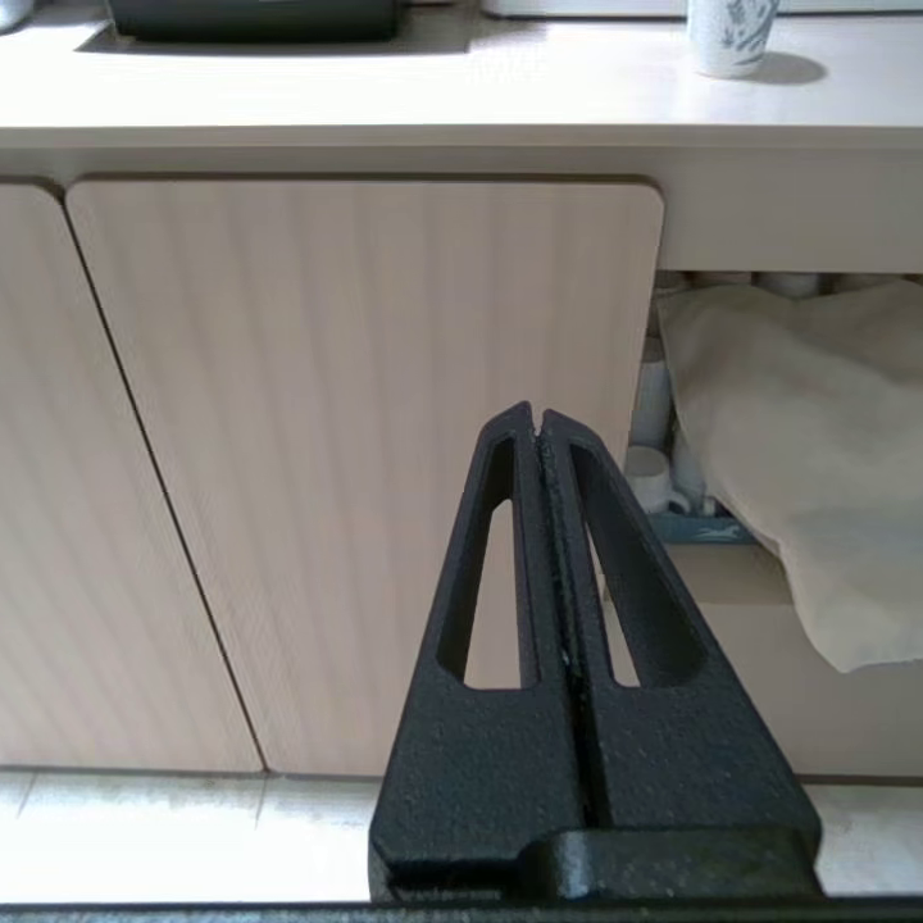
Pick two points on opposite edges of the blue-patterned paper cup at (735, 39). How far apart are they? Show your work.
Physical size ≈ 5.1 cm
Edge pixels: (690, 39), (767, 39)
Size in the image = 767 - 690 = 77 px
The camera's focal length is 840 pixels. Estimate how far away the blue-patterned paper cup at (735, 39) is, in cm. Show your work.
Depth = focal length * physical size / size in the image = 840 * 5.1 / 77 = 55.6 cm
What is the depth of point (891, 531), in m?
0.872
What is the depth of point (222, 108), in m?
0.555
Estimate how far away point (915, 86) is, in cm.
57.7
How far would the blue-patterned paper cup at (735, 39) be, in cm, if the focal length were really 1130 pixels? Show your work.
Depth = focal length * physical size / size in the image = 1130 * 5.1 / 77 = 74.8 cm
